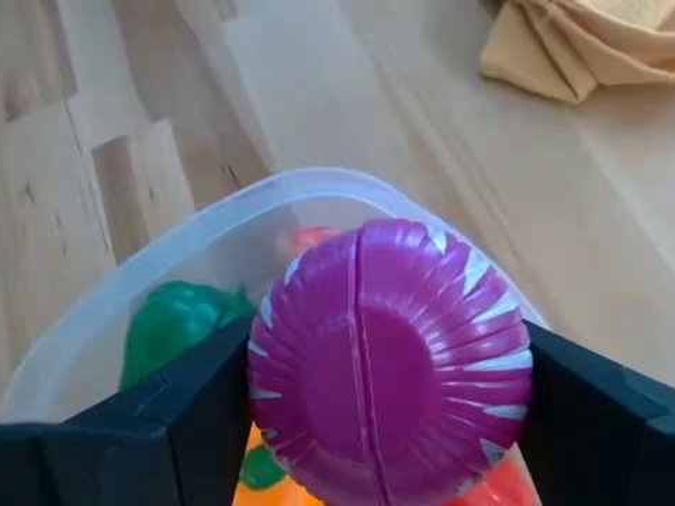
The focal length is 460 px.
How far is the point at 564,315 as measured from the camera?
18.8cm

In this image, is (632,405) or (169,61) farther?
(169,61)

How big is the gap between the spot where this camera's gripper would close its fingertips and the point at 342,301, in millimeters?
35

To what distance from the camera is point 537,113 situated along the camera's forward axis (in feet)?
0.719

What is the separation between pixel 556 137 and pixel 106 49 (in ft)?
0.831

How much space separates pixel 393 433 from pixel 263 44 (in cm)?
23.5

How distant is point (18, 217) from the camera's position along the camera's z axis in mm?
235

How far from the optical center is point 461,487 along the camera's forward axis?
0.079 metres

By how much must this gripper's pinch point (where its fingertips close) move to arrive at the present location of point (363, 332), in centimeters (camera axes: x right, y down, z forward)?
(-0.6, -0.6, -3.4)

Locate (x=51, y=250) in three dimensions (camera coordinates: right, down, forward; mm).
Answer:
(-144, -1, 226)

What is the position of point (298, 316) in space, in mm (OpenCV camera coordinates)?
(-7, 11, 80)

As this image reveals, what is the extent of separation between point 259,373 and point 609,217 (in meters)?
0.183

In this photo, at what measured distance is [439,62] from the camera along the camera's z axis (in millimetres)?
234

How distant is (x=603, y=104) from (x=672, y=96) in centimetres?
3.2

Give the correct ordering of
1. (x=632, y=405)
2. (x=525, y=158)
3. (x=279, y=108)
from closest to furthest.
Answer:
1. (x=632, y=405)
2. (x=525, y=158)
3. (x=279, y=108)

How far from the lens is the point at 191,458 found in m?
0.067

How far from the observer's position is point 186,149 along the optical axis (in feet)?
0.771

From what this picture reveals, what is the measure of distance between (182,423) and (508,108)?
21.2 cm

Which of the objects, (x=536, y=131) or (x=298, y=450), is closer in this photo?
(x=298, y=450)

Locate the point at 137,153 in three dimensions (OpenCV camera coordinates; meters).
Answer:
(-0.106, -0.052, 0.239)

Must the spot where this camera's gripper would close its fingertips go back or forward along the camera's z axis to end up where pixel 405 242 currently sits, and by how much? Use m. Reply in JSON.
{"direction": "back", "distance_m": 0.028}

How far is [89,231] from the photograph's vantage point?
22.7 cm

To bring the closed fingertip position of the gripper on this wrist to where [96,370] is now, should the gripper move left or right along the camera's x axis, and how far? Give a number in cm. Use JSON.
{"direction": "left", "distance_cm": 11.7}

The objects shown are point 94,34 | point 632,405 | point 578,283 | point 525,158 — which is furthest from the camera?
point 94,34

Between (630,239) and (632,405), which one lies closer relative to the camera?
(632,405)

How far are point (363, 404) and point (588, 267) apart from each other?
15.8 centimetres

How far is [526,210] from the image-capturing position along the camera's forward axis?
20.4cm
